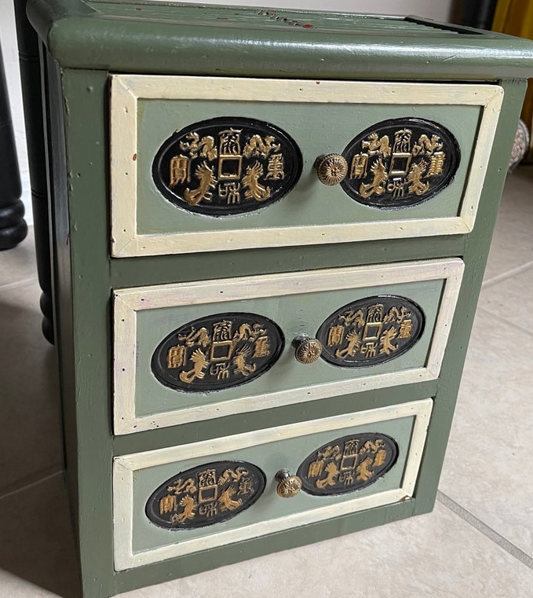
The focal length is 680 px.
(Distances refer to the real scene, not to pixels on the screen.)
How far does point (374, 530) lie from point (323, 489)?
0.11 meters

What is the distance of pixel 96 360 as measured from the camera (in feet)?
1.96

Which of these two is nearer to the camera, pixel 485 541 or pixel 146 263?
pixel 146 263

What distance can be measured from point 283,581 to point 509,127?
54cm

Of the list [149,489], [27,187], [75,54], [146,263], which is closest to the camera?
[75,54]

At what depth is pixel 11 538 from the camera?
2.61 feet

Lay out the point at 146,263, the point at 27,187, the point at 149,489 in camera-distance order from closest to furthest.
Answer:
the point at 146,263
the point at 149,489
the point at 27,187

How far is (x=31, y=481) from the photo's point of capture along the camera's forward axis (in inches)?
34.8

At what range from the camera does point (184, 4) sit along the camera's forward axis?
2.38 feet

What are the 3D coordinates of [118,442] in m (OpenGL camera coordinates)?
(-0.14, -0.13, -0.64)

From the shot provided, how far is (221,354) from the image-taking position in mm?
645

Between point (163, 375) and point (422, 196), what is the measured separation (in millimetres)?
294

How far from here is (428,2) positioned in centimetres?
198

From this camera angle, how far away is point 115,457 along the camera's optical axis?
651 millimetres

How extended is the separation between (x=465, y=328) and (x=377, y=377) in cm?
12

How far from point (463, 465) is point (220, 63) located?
2.29ft

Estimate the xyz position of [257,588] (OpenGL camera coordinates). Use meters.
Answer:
(-0.01, -0.32, -0.76)

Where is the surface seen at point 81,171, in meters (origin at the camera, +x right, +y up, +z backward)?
(-0.14, 0.10, -0.52)

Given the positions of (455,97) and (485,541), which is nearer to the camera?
(455,97)

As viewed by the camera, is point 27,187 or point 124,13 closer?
point 124,13

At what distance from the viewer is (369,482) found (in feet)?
2.69

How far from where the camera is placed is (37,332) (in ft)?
3.91

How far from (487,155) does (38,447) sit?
0.69 meters
